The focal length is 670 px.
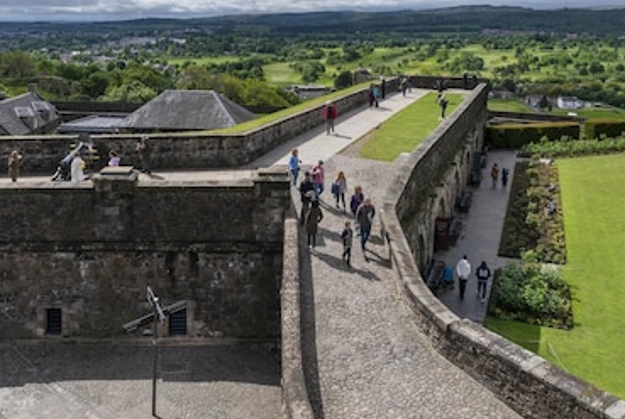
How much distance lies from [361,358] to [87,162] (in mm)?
11512

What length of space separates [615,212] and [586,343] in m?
11.4

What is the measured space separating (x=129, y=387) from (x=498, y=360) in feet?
25.9

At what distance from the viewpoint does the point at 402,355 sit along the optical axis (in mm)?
10220

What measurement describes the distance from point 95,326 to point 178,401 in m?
3.60

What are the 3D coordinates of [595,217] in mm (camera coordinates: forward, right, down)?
(24128, 10331, 307)

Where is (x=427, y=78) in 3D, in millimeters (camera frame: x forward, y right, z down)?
(42025, 7324, -8287)

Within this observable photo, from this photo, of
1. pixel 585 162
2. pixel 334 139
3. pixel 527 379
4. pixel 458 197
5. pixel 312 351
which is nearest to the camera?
pixel 527 379

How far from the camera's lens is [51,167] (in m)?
18.7

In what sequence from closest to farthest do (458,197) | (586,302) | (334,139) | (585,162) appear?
(586,302)
(334,139)
(458,197)
(585,162)

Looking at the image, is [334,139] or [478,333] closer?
[478,333]

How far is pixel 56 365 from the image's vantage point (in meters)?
14.8

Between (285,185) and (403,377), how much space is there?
6266mm

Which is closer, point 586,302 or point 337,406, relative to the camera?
point 337,406

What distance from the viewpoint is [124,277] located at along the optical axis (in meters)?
15.5

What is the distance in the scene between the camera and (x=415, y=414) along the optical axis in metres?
8.84

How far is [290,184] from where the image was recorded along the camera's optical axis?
14.9 m

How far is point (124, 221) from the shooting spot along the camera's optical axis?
49.8 ft

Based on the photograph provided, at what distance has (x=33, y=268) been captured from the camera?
1547cm

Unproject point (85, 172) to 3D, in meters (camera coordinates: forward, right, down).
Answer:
(18.40, -6.13, -1.02)

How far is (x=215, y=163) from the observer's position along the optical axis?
19258 mm

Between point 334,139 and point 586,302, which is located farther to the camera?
point 334,139

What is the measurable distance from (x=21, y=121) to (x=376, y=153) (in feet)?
80.1
